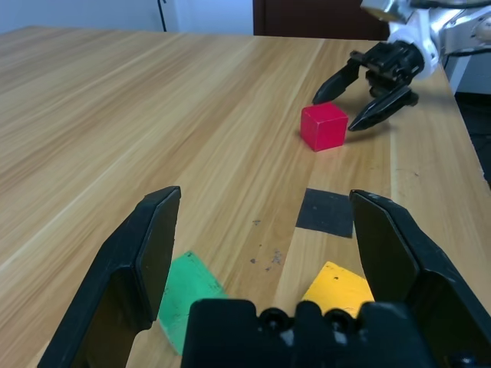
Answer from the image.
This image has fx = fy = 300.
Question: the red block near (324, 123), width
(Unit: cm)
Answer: 5.7

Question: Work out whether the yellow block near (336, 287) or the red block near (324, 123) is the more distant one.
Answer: red block

